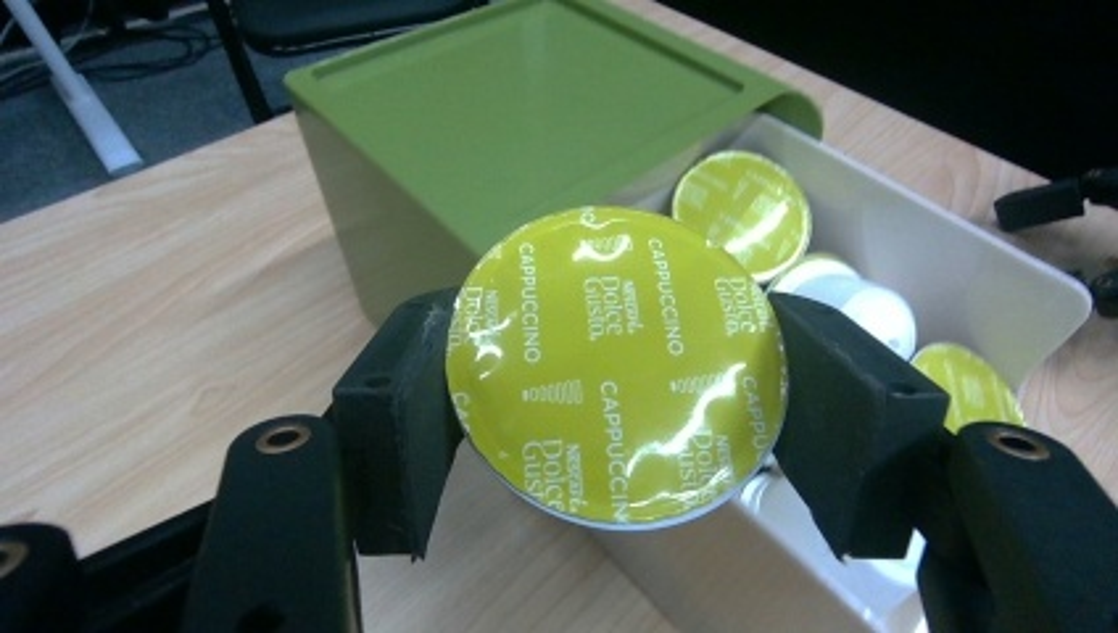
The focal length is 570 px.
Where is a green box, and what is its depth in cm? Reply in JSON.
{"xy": [486, 122], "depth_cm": 19.2}
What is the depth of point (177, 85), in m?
1.51
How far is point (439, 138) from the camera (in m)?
0.18
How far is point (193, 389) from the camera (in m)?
0.26
